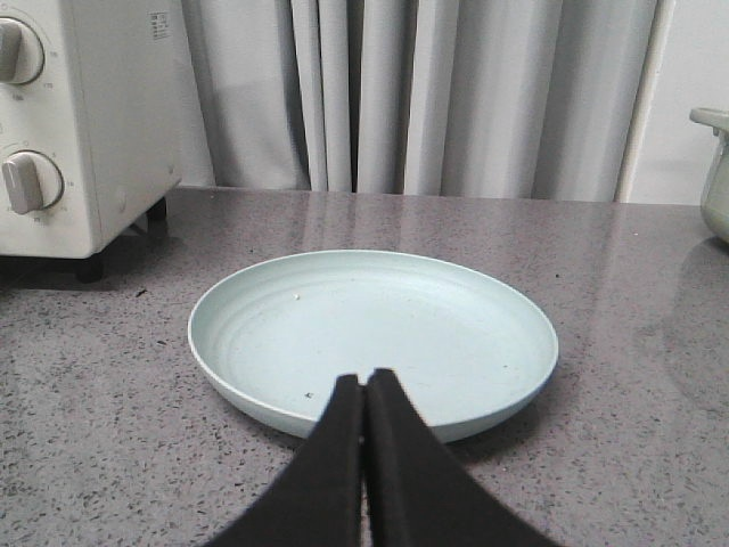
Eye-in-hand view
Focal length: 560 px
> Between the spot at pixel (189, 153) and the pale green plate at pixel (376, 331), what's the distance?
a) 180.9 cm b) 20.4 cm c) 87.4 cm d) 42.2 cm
d
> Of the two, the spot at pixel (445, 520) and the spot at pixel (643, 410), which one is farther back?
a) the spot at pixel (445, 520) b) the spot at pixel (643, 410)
b
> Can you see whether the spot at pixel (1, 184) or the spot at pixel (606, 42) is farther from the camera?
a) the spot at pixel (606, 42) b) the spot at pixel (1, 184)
a
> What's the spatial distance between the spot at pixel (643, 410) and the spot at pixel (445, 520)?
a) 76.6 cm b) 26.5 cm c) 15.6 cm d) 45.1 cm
b
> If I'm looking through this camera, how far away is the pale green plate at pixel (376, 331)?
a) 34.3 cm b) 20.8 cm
a
